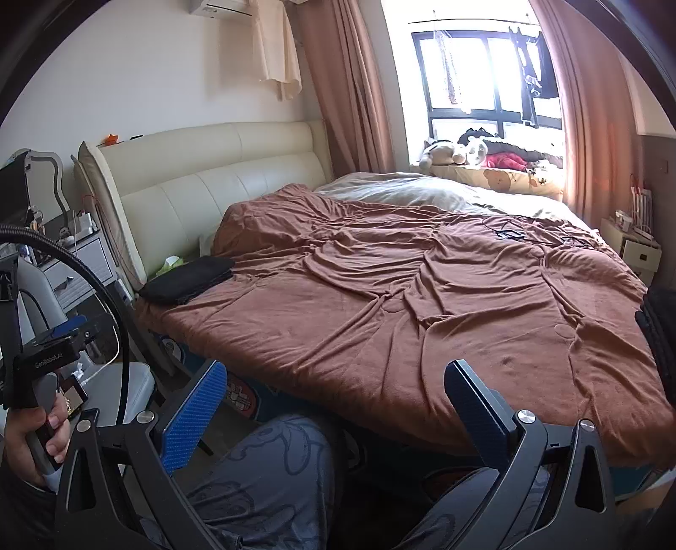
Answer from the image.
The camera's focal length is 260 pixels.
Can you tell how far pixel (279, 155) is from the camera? 154.5 cm
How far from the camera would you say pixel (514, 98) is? 147.1 cm
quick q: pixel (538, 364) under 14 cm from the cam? no
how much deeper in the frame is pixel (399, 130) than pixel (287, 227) 72.6 cm
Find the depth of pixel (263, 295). 59.1 cm
